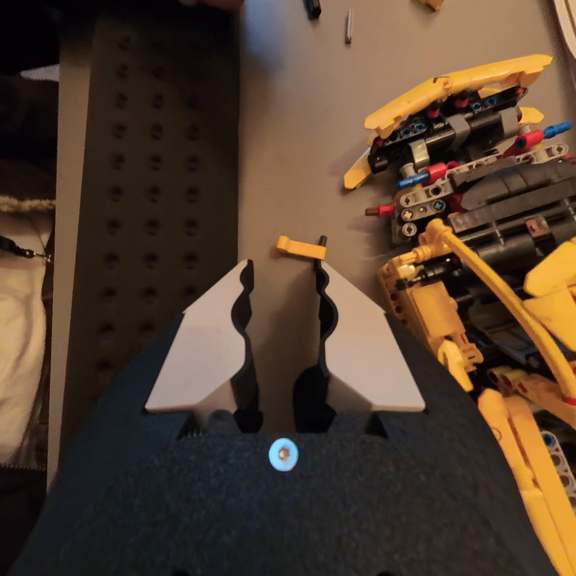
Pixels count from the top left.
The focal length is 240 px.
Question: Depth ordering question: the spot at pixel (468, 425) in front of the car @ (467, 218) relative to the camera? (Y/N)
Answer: Y

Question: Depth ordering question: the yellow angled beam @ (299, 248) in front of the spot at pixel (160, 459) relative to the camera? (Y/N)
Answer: N

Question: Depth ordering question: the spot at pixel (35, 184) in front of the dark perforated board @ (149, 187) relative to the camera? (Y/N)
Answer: N

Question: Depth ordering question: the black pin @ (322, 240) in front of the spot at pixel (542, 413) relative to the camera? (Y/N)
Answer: N

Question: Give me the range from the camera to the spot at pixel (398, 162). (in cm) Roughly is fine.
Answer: 16 centimeters

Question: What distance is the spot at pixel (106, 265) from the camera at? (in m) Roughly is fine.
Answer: 0.15 meters

